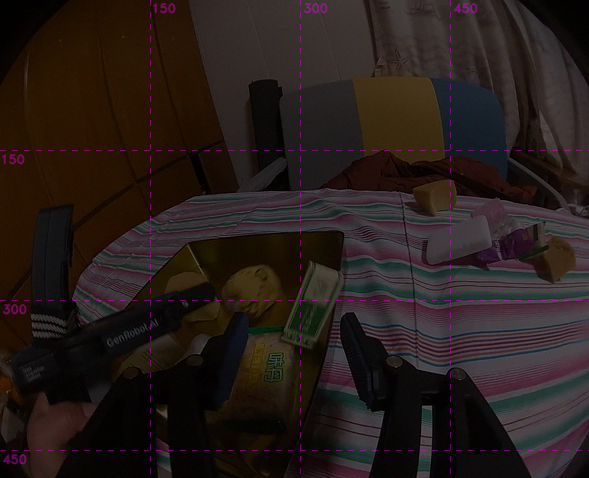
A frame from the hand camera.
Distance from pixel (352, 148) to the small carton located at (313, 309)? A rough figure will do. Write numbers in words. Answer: Ninety-three centimetres.
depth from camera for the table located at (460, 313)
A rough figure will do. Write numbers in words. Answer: Nineteen centimetres.
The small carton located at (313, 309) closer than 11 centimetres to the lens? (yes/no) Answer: No.
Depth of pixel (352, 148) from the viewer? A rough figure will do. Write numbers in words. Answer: Ninety-one centimetres.
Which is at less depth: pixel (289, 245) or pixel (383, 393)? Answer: Pixel (383, 393).
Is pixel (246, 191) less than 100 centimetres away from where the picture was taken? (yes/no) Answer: Yes.
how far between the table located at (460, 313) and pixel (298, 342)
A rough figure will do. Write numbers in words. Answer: Eighteen centimetres.
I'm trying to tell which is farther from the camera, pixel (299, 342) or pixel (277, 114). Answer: Pixel (277, 114).
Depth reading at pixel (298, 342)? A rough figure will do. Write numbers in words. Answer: Twenty centimetres.
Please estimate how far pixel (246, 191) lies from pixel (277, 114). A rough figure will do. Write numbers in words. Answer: Sixty-three centimetres.
